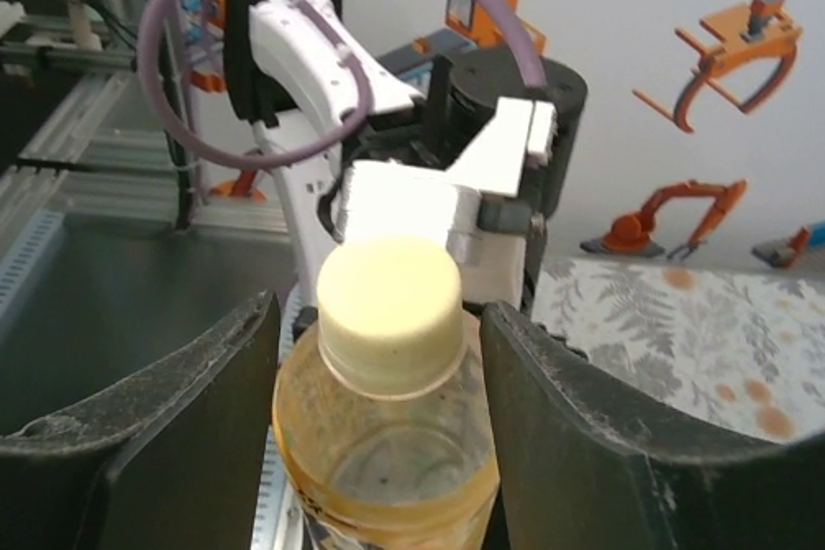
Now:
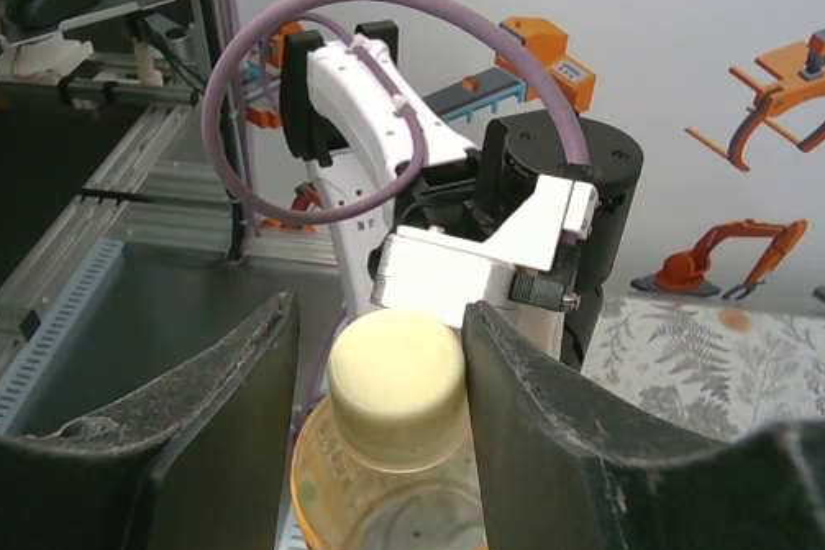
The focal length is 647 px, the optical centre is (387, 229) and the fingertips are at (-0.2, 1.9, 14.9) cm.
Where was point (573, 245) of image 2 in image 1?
[536, 169]
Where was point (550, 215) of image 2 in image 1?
[513, 138]
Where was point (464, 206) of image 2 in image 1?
[411, 147]
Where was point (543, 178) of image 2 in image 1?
[503, 100]
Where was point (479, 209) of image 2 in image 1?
[426, 150]
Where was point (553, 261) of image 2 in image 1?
[519, 186]
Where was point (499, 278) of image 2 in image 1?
[467, 205]
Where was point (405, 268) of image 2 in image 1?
[367, 199]
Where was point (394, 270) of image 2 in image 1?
[354, 203]
